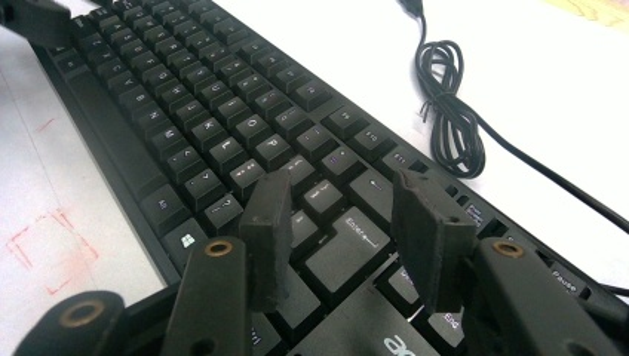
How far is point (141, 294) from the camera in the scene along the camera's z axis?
0.465ft

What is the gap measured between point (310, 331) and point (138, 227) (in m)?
0.089

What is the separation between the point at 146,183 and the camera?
0.154 metres

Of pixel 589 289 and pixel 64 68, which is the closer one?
pixel 589 289

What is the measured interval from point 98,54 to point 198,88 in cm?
8.3

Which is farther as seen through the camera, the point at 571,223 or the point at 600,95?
the point at 600,95

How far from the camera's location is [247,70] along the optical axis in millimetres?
196

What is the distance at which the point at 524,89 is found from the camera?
0.217m

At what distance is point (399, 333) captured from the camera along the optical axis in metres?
0.116

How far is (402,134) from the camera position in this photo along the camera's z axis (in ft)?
0.638

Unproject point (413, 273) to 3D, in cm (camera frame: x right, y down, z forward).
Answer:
(2.6, 2.5, 8.3)

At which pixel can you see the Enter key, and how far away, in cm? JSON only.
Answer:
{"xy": [349, 241], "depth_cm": 13.2}

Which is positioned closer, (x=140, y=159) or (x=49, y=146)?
(x=140, y=159)

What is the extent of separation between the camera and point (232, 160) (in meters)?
0.158

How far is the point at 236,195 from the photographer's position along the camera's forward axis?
0.152 metres

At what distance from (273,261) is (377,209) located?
7.4 cm

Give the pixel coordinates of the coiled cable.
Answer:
(445, 117)

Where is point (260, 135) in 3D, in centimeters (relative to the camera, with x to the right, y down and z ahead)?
(-2.8, -2.2, 16.7)

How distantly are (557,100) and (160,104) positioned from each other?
0.824ft
